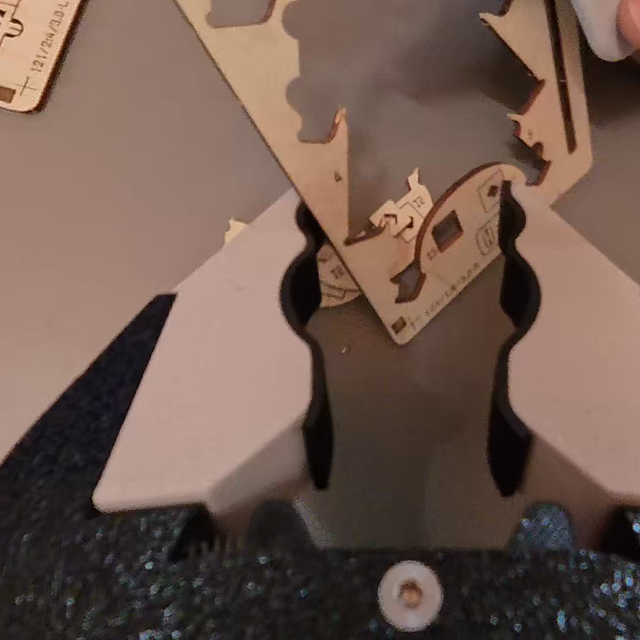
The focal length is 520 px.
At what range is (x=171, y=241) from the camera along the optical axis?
0.15 m

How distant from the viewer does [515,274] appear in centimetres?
9.9

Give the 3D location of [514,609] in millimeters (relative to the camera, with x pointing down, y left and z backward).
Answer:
(27, -19, -51)

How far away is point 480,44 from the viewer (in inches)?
6.34

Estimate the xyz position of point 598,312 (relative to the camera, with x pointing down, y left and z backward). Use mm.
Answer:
(-1, -48, -83)

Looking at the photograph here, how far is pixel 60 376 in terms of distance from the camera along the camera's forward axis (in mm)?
149

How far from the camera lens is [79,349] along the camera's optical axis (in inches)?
5.87

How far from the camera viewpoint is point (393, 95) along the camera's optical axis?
158 millimetres

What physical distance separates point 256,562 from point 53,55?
0.491ft

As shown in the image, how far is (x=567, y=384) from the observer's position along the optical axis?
7.4 cm

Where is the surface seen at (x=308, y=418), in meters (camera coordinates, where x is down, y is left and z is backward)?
(0.013, 0.001, -0.076)

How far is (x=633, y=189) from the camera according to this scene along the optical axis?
16.2 cm

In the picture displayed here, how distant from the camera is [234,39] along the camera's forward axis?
3.58 inches
